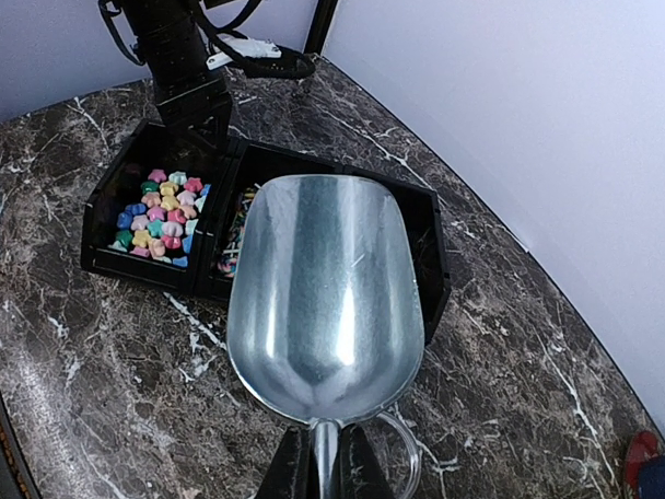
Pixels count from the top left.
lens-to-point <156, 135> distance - 38.3 cm
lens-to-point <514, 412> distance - 38.8 cm
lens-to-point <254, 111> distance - 56.4 cm
